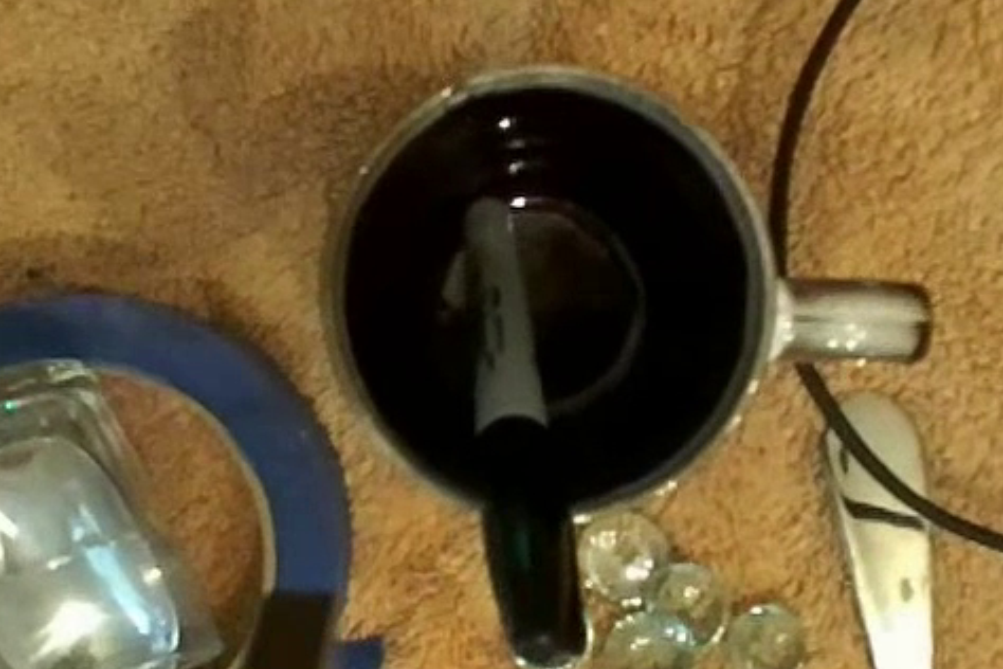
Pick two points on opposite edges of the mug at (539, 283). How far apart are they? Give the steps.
True span ~ 7.3 cm
Endpoints: (398, 128), (699, 458)
Apparent span = sqrt((699 - 398)**2 + (458 - 128)**2) = 447 px
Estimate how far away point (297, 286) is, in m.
0.331
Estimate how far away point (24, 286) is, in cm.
33.7
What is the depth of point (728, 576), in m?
0.332
